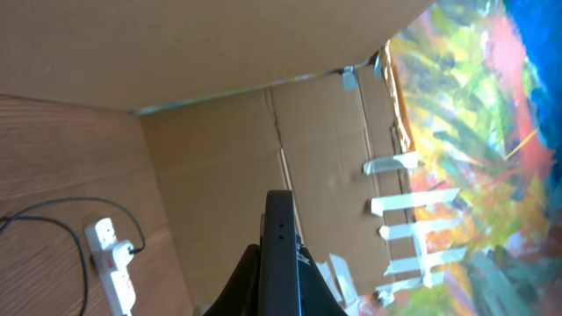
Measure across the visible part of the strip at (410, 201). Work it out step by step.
Actual size: about 30.8 cm
Edges: (372, 207), (456, 195)
Size in the image = sqrt((456 - 372)^2 + (207 - 195)^2) = 85 px
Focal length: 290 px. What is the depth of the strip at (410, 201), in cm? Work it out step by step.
Depth = focal length * actual size / size in the image = 290 * 30.8 / 85 = 105.1 cm
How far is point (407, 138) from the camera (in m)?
0.970
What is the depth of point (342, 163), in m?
0.976
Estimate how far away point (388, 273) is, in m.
1.029
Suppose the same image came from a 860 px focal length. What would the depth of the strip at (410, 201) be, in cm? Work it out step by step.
Depth = focal length * actual size / size in the image = 860 * 30.8 / 85 = 311.6 cm
